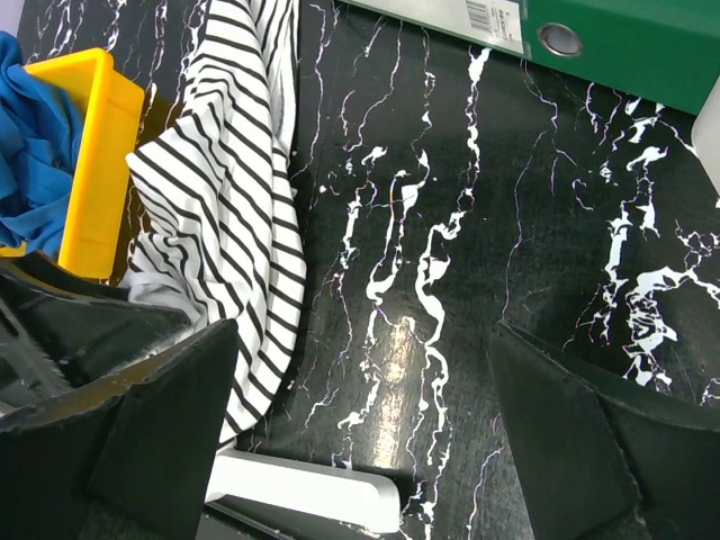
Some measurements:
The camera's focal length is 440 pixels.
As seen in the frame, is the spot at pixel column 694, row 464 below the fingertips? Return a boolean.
true

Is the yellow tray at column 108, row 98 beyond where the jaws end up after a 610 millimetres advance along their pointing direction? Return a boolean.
false

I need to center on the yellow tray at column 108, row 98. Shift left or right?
left

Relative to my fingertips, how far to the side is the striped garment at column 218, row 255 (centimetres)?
left by 12.3 centimetres

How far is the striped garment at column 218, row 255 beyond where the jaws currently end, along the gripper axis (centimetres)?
17.6 centimetres

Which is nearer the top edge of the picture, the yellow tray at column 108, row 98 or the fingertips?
the yellow tray at column 108, row 98

